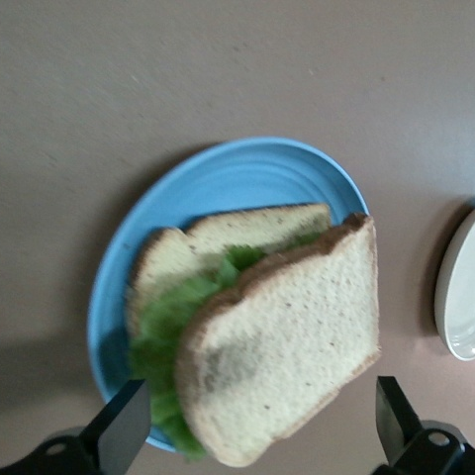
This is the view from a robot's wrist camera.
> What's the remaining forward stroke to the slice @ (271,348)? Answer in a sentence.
The along-axis distance from the fingertips to the slice @ (271,348) works out to 4.9cm.
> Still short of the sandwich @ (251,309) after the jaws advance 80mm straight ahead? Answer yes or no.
No
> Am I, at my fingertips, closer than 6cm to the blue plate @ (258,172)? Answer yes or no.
No
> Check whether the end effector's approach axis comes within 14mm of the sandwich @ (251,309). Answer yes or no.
No
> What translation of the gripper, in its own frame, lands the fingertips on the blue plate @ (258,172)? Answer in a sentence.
In the end effector's own frame, reaching the blue plate @ (258,172) takes a move of 0.8cm to the left, 9.8cm up and 7.7cm forward.
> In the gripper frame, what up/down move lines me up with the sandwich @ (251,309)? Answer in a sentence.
The gripper's vertical error to the sandwich @ (251,309), expressed in its own frame, is 2.4cm up.
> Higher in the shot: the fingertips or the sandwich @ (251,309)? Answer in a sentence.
The sandwich @ (251,309) is higher in the shot.
